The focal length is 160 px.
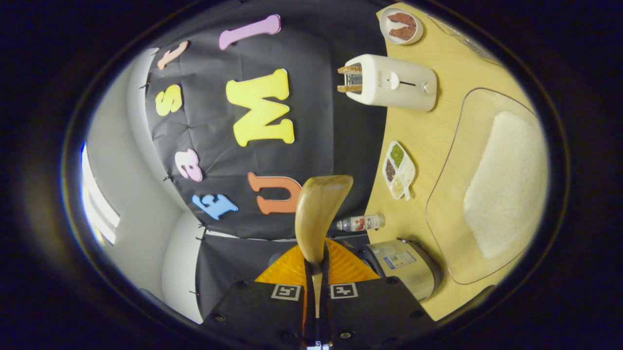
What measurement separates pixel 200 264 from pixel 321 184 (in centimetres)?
160.4

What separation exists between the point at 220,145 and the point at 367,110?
0.695m

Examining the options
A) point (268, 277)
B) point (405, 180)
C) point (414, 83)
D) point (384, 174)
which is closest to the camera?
point (268, 277)

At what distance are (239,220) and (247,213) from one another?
0.371 feet

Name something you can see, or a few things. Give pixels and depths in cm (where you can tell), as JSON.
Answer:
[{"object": "rice", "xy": [506, 184]}, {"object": "clear tray", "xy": [456, 147]}, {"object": "toaster", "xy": [392, 88], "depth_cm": 20.7}, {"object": "divided dish", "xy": [399, 170], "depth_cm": 43.0}, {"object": "small bottle", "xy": [362, 223], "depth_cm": 53.8}]

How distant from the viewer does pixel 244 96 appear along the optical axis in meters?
0.519

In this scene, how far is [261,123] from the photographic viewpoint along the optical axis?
59.6cm

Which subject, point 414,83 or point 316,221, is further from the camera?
point 414,83

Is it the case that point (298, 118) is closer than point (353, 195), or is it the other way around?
point (298, 118)

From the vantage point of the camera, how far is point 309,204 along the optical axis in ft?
0.296

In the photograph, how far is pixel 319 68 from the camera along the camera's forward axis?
43.2 cm

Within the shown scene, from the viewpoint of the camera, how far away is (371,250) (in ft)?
1.015

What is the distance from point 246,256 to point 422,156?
1.232m

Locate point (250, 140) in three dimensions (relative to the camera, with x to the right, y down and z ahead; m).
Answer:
(-0.281, -0.193, 0.648)

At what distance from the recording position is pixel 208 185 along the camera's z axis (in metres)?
0.823

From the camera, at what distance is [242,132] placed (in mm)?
626

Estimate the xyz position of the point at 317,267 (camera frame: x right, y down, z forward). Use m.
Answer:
(0.003, 0.076, 0.101)

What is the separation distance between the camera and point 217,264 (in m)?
0.993
